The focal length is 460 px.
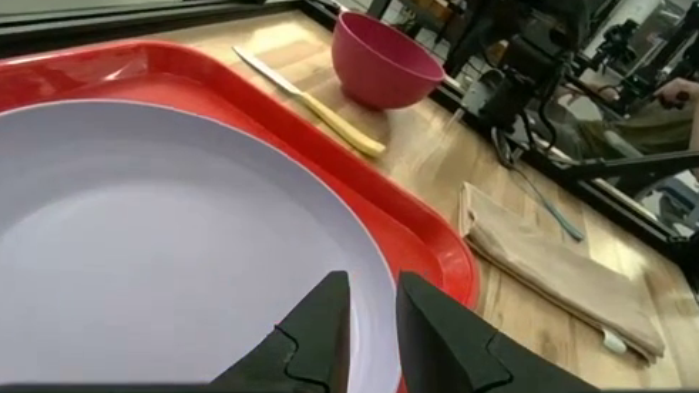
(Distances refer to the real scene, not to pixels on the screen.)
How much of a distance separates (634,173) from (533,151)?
148 millimetres

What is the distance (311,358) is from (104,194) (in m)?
0.250

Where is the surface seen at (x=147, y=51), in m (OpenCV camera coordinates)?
(-0.176, -0.126, 0.400)

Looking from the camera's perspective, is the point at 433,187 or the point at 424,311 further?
the point at 433,187

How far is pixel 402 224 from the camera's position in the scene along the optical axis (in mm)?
416

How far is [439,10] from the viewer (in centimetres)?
168.6

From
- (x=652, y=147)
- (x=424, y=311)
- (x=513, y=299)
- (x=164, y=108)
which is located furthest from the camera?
(x=652, y=147)

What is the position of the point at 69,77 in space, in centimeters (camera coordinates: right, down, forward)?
(-20.8, -8.8, 33.6)

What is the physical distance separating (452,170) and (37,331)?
1.531 ft

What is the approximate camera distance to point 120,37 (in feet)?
1.402

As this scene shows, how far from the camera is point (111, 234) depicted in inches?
9.96

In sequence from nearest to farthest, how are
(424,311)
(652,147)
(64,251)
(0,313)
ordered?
(424,311)
(0,313)
(64,251)
(652,147)

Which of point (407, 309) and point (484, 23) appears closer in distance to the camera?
point (407, 309)

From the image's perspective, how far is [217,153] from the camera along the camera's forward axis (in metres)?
0.326

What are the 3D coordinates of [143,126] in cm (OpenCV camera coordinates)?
(-13.6, -4.6, 30.0)

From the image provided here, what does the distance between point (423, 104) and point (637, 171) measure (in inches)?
13.16

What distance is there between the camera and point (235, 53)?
0.525m

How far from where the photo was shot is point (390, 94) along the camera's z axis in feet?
1.809

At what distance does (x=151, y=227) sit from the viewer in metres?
0.272

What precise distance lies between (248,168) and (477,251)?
23.8 centimetres

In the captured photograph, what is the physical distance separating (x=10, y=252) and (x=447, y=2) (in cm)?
174.4

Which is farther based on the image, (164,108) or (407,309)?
(164,108)

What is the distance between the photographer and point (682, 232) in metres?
0.743
